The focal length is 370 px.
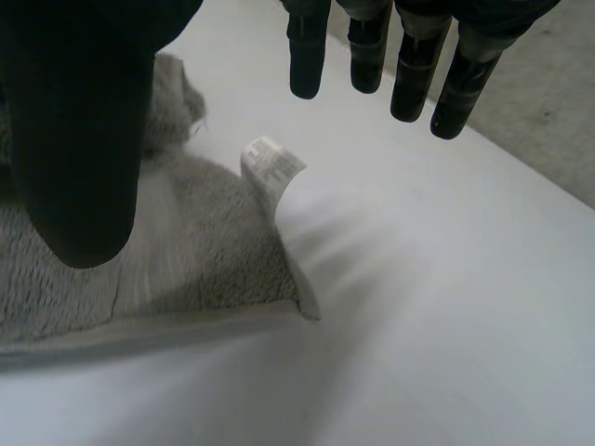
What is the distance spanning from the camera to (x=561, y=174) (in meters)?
0.57

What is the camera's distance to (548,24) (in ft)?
1.75

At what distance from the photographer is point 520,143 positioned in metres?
0.60

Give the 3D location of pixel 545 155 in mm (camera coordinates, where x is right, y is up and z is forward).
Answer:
(402, 103, 581)

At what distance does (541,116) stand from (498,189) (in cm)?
18.4

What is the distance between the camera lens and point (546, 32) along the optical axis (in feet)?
1.77

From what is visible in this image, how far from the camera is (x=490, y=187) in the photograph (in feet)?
1.60

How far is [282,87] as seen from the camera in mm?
476

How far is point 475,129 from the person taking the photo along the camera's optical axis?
63.7 cm

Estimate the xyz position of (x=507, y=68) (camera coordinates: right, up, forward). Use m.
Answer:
(0.342, 0.244, 0.582)

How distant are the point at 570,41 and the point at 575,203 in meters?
0.23

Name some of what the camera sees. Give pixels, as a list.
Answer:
- white label [271, 167]

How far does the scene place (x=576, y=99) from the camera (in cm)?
53.6
